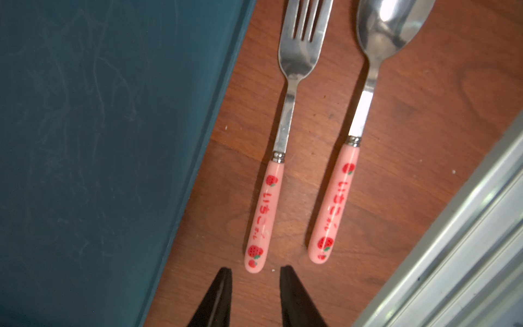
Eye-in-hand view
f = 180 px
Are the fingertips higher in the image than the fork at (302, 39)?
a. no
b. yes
a
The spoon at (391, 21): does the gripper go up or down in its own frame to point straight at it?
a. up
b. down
a
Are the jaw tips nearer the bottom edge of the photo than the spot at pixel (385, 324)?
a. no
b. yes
a
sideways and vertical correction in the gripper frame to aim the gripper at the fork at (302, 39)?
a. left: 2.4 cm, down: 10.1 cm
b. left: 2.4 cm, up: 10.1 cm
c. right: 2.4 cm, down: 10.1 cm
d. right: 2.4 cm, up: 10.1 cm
d
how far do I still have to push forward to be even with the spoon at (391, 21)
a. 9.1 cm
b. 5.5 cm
b
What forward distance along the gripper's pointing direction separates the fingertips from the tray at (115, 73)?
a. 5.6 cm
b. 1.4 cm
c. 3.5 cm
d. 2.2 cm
a
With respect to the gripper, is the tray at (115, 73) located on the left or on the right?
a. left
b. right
a
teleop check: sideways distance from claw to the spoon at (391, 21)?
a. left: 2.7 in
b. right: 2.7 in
b
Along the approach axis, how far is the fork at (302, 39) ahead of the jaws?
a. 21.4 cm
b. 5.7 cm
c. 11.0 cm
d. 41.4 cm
b
